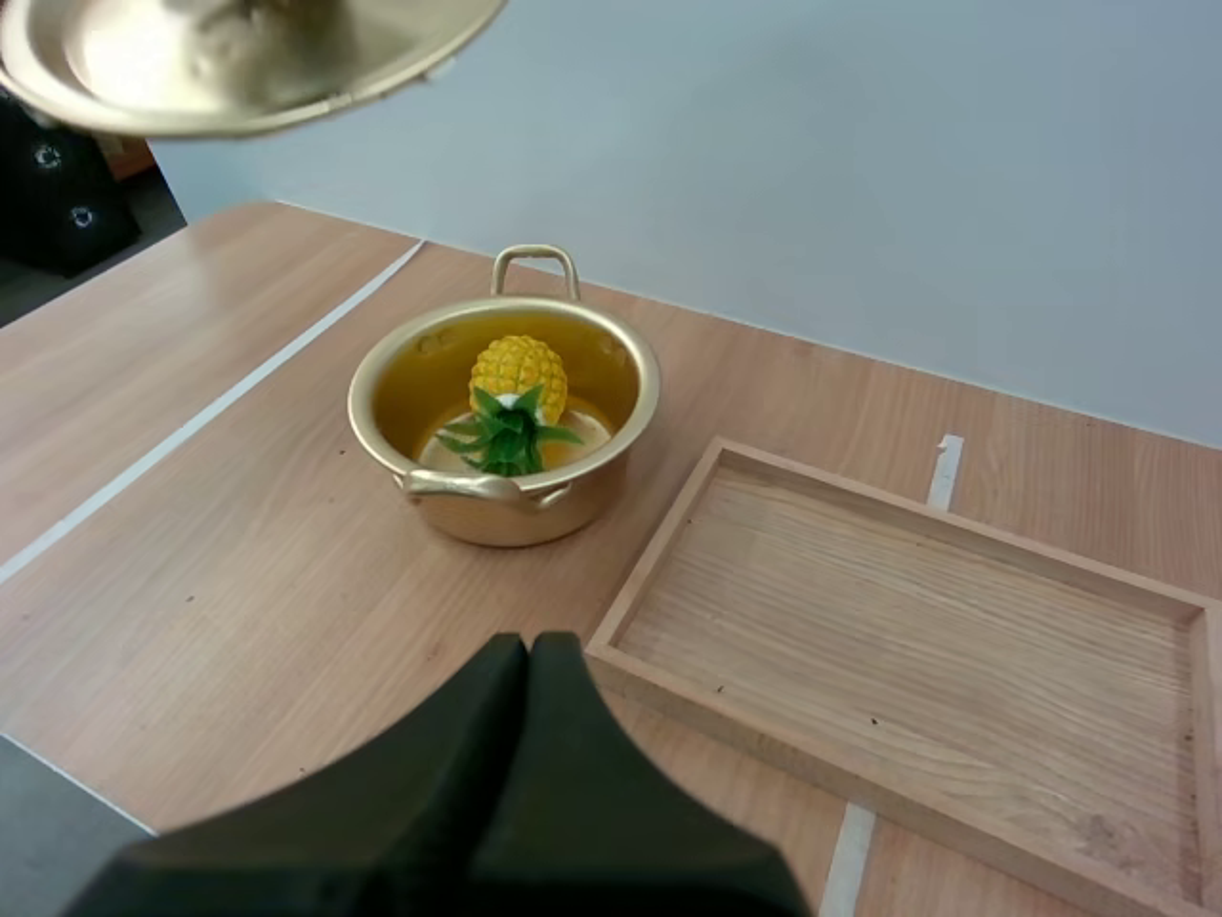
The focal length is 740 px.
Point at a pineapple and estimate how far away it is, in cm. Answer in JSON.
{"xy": [516, 377], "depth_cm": 42.5}
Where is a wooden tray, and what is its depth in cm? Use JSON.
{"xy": [917, 669], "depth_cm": 34.4}
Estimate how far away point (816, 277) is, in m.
0.50
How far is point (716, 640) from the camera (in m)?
0.36
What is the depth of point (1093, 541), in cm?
40.6
